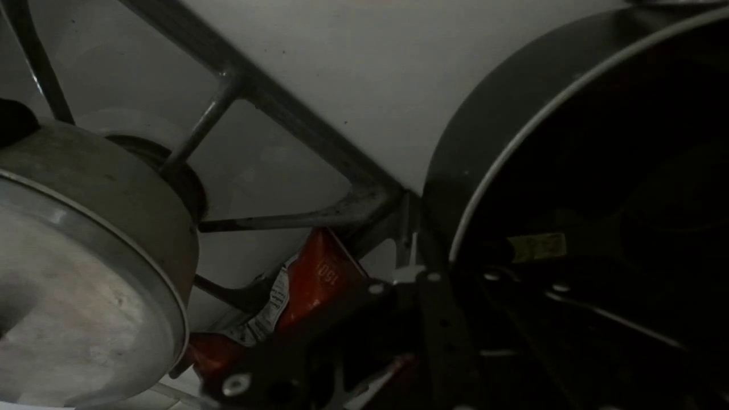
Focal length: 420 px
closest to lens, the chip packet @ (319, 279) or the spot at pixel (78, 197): spot at pixel (78, 197)
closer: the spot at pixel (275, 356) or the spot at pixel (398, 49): spot at pixel (275, 356)
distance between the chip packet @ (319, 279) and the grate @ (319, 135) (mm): 83
